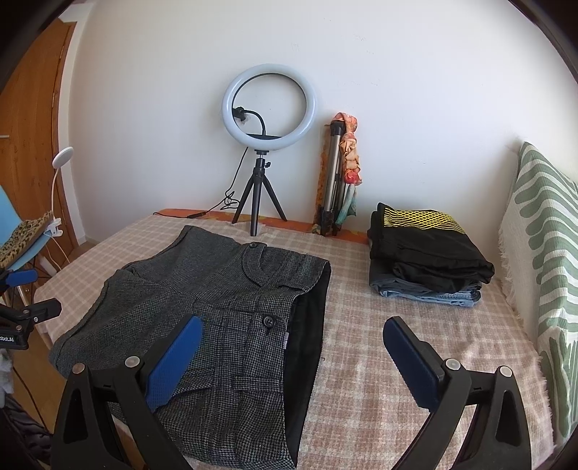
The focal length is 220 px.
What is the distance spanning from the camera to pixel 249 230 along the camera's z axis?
58.8 centimetres

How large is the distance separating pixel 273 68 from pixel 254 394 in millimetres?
663

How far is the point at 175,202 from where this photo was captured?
78.1cm

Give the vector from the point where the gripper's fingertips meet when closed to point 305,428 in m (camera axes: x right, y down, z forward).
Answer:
(0.014, 0.155, 0.053)

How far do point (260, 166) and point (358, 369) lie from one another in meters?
0.51

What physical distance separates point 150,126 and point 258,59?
0.51 meters

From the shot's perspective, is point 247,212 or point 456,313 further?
point 247,212

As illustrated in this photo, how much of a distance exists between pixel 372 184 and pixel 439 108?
0.30 m

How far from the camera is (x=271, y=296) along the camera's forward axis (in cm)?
31.0

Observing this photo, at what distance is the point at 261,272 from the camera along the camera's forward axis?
1.322 feet

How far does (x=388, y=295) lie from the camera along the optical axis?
0.37 metres

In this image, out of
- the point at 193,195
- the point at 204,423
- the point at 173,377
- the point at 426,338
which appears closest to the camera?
the point at 173,377

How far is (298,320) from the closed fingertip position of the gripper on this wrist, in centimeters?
19.2

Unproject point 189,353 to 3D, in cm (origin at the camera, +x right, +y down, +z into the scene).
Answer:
(-4.6, 4.7, 8.6)

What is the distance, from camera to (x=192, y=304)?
0.29 m

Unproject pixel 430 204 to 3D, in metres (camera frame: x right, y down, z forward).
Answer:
(0.387, -0.127, 0.525)

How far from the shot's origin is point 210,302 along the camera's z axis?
1.014 ft

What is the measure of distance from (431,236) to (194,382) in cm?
46.9

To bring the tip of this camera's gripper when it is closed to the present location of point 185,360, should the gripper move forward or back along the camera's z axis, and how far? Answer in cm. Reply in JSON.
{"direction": "back", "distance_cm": 4.8}

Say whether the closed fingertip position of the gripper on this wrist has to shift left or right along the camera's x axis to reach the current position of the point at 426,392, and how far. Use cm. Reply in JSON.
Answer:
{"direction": "right", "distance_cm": 4.9}

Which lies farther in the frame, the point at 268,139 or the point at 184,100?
the point at 184,100

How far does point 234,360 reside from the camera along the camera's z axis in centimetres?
23.5

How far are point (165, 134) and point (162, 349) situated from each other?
854 mm

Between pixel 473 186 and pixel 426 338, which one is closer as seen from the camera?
pixel 426 338

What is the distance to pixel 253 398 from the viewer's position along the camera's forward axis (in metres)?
0.20

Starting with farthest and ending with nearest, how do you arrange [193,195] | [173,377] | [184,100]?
[193,195] → [184,100] → [173,377]

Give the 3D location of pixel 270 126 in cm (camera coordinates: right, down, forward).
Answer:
(-5.8, -33.9, 54.5)
